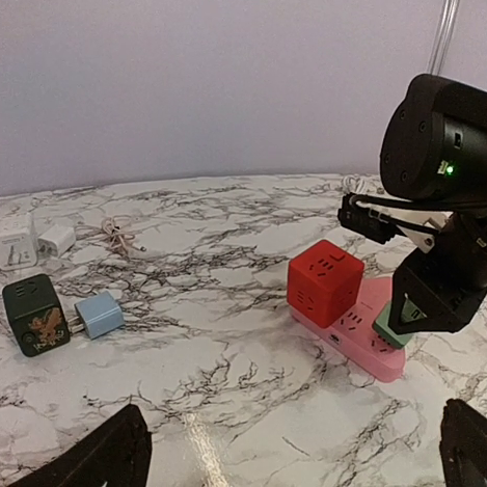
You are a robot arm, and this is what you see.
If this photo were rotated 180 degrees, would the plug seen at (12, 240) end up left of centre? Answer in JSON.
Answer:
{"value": "no"}
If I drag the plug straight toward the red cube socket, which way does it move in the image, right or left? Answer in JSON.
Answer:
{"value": "right"}
